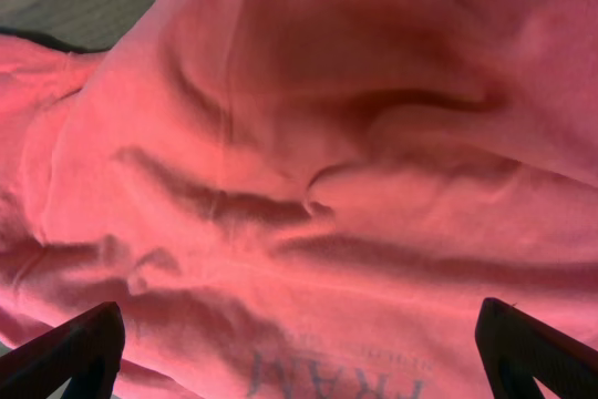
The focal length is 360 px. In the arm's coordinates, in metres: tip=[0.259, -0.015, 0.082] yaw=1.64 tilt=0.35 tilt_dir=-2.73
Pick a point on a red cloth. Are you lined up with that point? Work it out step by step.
Red cloth: at (320, 167)
Spot straight below the gripper: (318, 248)
Offset right in the image ≈ 0.001 m
Offset up in the image ≈ 0.041 m
Image right, in the arm's axes = (cos(yaw), sin(yaw)) = (cos(1.64), sin(1.64)) = (-0.069, 0.998)
Image up, in the arm's axes = (-sin(yaw), cos(yaw)) = (-0.998, -0.069)
Move = offset right * image right + offset up * image up = 0.001 * (-0.069, 0.998) + 0.041 * (-0.998, -0.069) = (-0.041, -0.002) m
Target = tip + move = (0.259, -0.015) + (-0.041, -0.002) = (0.218, -0.017) m
Length of the move = sqrt((-0.041)^2 + (-0.002)^2) = 0.041 m
Lined up (within 0.02 m)? 0.041 >= 0.02, so no
